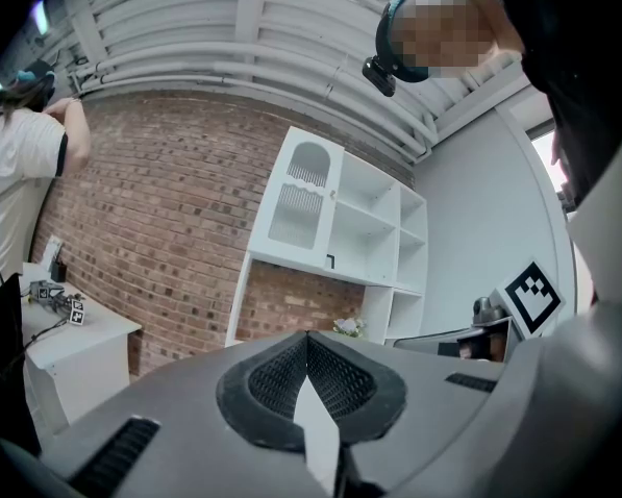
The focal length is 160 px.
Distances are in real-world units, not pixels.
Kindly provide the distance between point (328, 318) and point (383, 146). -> Approximately 168.7 centimeters
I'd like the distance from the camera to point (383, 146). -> Approximately 138.1 centimeters
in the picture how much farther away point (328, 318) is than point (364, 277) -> Approximately 22.5 centimeters
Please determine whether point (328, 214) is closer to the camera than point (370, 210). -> Yes
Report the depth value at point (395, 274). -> Approximately 75.0 centimeters
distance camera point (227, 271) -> Approximately 76.5 centimeters
